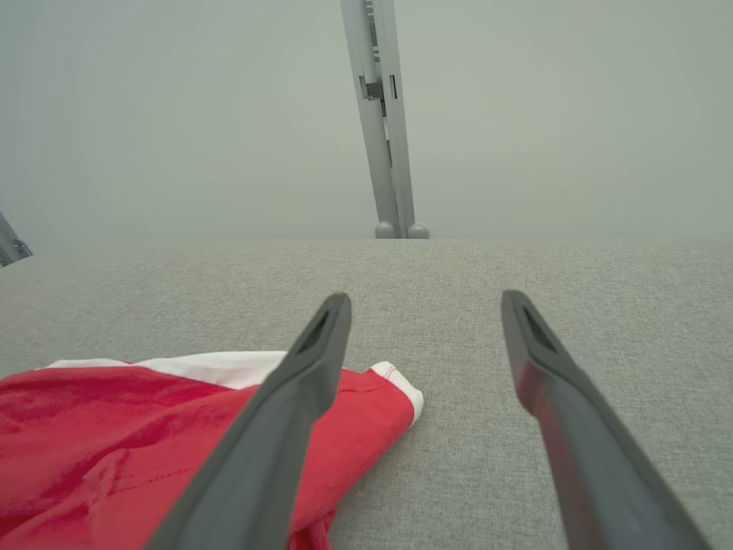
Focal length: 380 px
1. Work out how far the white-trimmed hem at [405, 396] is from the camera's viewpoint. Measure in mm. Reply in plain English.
The distance from the camera to the white-trimmed hem at [405, 396] is 210 mm.
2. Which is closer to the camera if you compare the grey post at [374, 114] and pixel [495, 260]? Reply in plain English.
Comparing the grey post at [374, 114] and pixel [495, 260], the smaller distance from the camera belongs to pixel [495, 260].
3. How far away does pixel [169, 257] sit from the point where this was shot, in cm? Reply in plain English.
Pixel [169, 257] appears at a camera distance of 47.0 cm.
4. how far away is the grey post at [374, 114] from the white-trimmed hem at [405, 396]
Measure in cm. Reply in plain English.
The distance separating the white-trimmed hem at [405, 396] and the grey post at [374, 114] is roughly 54.9 cm.
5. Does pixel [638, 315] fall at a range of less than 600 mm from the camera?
Yep.
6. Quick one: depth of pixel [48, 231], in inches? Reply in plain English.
Pixel [48, 231] is at a depth of 40.7 in.
